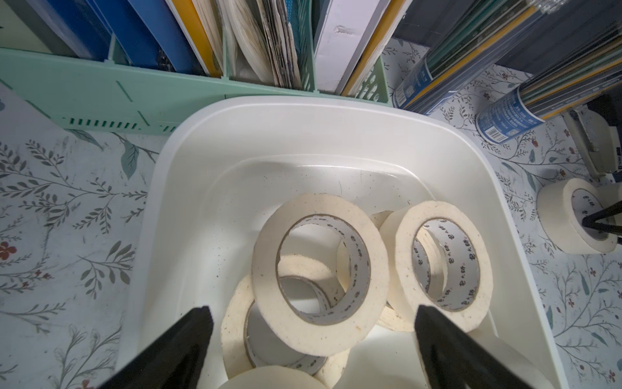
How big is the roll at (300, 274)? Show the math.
Physical size ≈ 11.3 cm
Opposite edges: (251, 274), (388, 274)
Size in the image = 388 − 251 = 137 px
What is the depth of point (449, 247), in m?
0.24
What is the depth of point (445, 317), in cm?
8.3
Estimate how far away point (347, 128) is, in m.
0.23
